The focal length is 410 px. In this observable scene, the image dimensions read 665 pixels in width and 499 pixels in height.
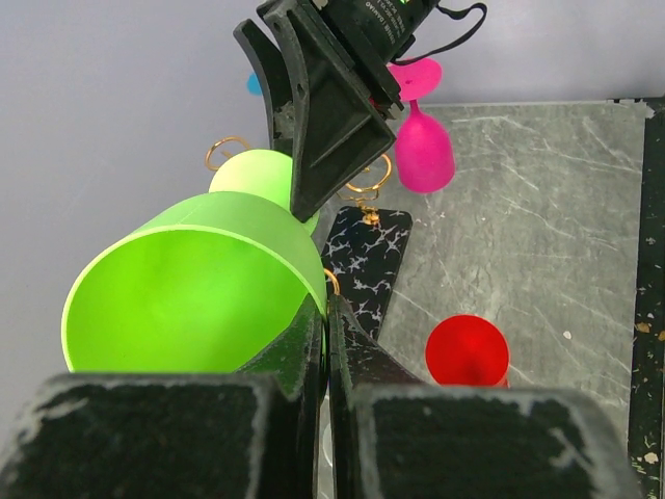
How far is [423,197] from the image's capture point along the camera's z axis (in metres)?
0.727

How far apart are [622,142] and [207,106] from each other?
0.713m

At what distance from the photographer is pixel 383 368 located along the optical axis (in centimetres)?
8.2

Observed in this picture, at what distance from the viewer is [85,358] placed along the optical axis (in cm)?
13.4

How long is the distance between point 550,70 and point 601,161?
0.663 feet

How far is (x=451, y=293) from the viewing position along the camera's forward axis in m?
0.622

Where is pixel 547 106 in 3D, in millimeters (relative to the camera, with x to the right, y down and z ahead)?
(391, -264, 731)

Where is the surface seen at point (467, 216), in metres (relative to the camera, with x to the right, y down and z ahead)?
(0.226, -0.059, 0.678)

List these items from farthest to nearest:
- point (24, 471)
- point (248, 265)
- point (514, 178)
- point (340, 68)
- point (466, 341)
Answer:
point (514, 178), point (466, 341), point (340, 68), point (248, 265), point (24, 471)

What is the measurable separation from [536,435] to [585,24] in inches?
31.78

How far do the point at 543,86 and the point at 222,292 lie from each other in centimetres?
79.2

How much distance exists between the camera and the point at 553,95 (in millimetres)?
762

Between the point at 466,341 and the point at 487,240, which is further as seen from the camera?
the point at 487,240

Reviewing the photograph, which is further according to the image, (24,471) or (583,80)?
(583,80)

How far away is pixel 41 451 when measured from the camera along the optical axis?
0.030 metres

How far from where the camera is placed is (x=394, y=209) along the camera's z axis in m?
0.736

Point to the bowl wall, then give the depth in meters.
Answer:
[197, 291], 0.184 meters

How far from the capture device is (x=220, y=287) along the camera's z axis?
7.44 inches
